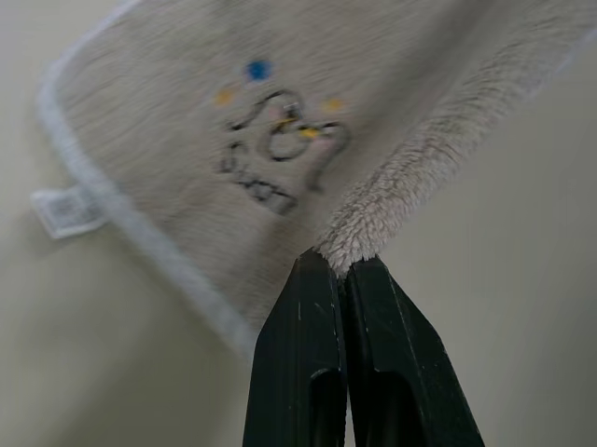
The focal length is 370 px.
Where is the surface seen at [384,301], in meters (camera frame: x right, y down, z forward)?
(0.016, 0.015, 0.069)

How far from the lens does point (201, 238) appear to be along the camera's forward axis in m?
0.125

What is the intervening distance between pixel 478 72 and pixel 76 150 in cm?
13.9

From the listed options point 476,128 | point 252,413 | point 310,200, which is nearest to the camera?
point 252,413

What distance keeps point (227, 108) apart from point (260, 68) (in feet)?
0.068

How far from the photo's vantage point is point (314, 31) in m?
0.143

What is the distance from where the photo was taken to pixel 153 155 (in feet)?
0.451

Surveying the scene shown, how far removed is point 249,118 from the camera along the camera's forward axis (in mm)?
138

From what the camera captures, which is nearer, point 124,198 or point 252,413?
point 252,413

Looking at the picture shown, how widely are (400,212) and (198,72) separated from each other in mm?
104

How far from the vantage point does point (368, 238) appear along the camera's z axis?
81mm

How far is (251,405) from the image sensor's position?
0.184ft

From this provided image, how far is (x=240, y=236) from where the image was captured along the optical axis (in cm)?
12.2

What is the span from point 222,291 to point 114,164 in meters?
0.068

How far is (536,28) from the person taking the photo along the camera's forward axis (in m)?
0.091

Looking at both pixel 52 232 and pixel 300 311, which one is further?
pixel 52 232

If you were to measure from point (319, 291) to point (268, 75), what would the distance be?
100 mm

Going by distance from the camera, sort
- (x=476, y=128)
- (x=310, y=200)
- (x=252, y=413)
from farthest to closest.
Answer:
(x=310, y=200) → (x=476, y=128) → (x=252, y=413)

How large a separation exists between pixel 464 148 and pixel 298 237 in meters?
0.053

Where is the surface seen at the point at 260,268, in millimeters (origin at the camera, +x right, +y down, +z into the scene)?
(-12, 13, 112)

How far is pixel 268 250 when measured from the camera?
0.379 feet

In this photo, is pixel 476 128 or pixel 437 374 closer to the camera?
pixel 437 374

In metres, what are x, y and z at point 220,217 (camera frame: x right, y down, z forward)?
(-0.027, -0.003, 0.127)
